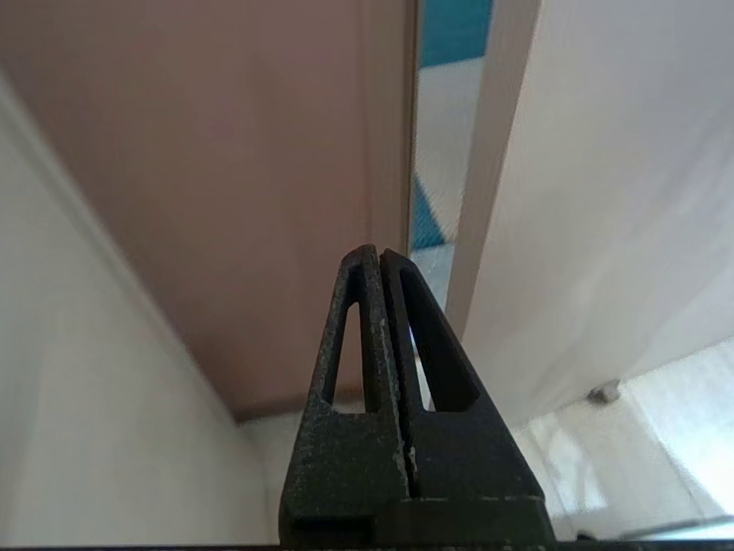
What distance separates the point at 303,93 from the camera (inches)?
18.0 inches

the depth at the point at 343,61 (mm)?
444 millimeters

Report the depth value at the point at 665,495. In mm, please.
846 millimeters

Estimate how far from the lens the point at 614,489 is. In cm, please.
85.5 centimeters

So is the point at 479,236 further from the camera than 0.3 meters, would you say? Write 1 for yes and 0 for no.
1

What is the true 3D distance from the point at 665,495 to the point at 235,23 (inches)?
36.8 inches

